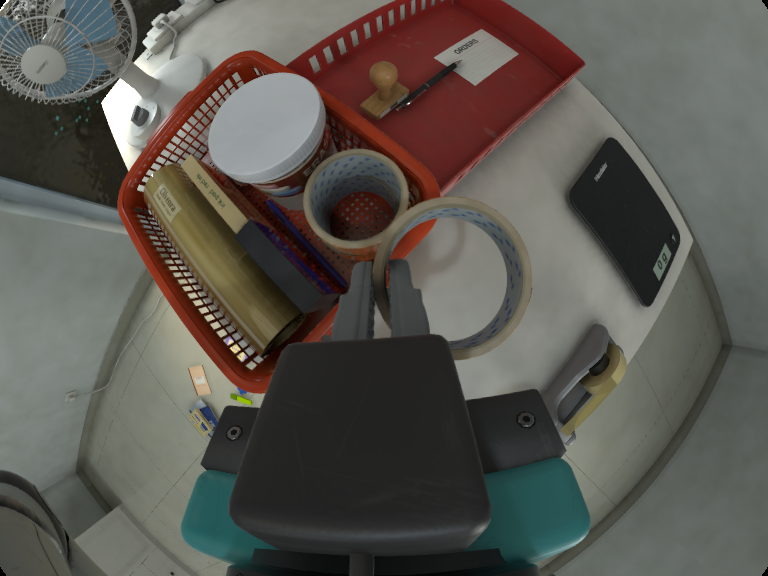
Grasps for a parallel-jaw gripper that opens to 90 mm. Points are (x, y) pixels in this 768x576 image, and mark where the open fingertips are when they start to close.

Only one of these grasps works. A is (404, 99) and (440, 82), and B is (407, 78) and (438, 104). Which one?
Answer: B

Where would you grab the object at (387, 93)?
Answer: [[360, 86], [405, 75]]

